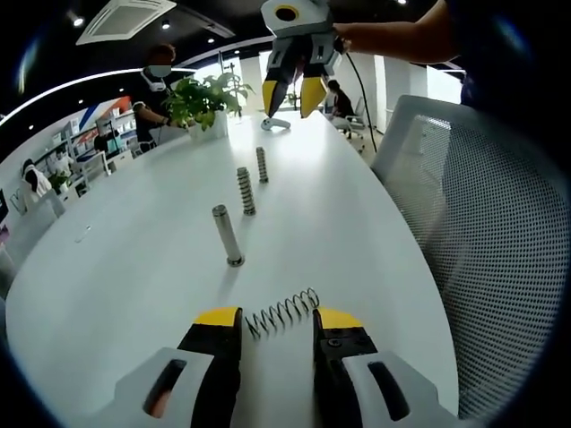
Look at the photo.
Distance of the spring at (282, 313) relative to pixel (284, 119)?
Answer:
~119.6 cm
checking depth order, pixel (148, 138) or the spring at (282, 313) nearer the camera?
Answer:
the spring at (282, 313)
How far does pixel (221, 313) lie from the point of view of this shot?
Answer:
~9.3 cm
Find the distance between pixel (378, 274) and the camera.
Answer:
~14.3 cm
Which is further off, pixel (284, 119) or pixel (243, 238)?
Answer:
pixel (284, 119)
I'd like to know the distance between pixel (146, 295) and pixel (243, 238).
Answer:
~12.1 cm
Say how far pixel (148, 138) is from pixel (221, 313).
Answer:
~166.2 cm
